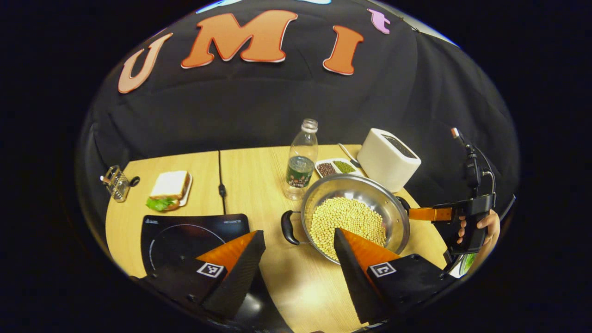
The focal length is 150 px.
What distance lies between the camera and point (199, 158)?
46.3cm

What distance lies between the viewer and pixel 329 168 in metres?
0.534

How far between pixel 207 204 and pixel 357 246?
367 mm

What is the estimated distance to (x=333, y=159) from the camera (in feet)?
1.915

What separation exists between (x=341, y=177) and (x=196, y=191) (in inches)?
16.41

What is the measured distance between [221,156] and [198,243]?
369mm

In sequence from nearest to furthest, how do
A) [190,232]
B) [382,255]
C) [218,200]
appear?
[382,255], [190,232], [218,200]

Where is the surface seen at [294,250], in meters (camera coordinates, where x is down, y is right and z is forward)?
(0.214, -0.002, 0.287)

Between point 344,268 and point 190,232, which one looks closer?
point 344,268

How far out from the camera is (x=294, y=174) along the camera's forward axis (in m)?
0.341

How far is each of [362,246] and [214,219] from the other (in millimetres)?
293

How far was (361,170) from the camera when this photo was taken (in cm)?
56.9

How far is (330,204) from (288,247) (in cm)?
17.2

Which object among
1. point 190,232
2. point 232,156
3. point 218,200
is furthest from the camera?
point 232,156

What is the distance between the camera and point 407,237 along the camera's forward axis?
25.1 cm

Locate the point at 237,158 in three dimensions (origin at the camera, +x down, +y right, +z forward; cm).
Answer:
(-3.6, -20.9, 50.5)

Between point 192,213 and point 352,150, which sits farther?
point 352,150

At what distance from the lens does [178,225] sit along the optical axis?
231 millimetres

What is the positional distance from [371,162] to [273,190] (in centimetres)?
37.6

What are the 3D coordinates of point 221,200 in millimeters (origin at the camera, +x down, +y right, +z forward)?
(101, -198, 352)

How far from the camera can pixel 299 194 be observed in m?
0.387

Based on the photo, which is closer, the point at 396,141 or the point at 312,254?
the point at 312,254

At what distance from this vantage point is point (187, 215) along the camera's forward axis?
0.283m
